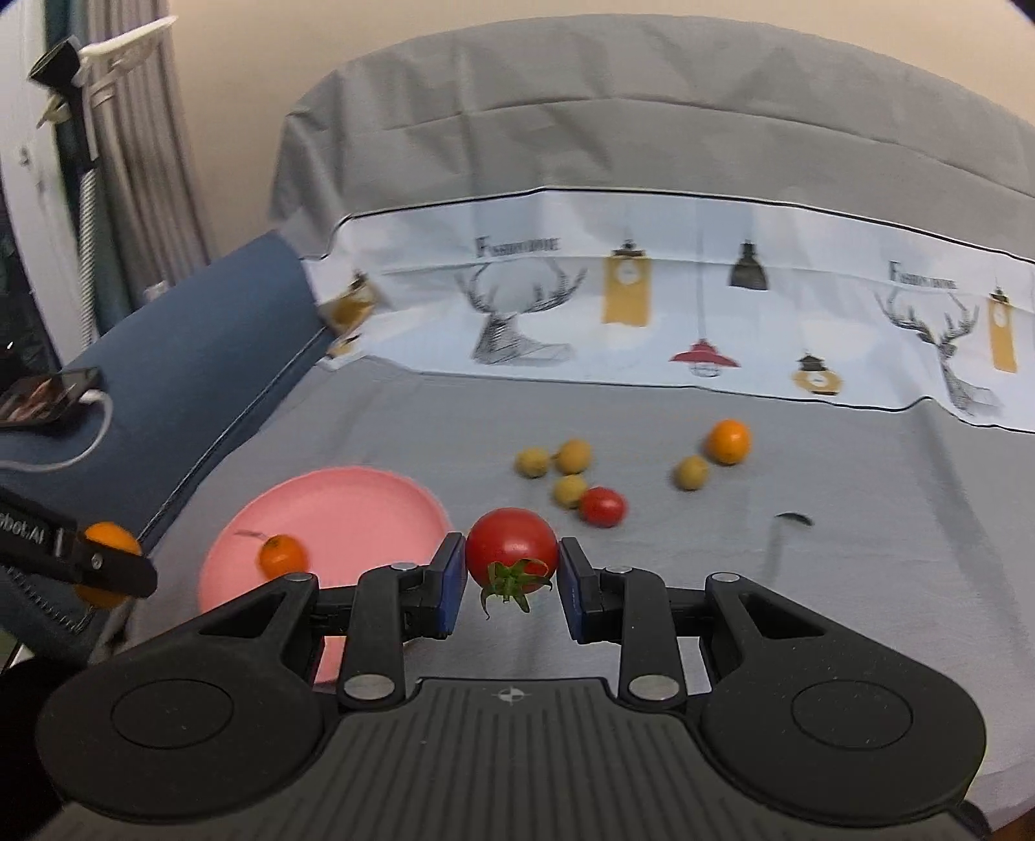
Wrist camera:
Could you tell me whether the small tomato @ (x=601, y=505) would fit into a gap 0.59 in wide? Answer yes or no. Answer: No
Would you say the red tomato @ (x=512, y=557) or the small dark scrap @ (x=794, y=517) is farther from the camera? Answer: The small dark scrap
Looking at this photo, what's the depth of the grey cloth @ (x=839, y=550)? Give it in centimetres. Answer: 30.2 cm
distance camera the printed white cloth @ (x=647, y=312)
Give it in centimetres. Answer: 59.4 cm
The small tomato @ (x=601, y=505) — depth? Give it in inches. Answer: 13.9 in
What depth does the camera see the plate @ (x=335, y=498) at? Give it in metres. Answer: 0.387 m
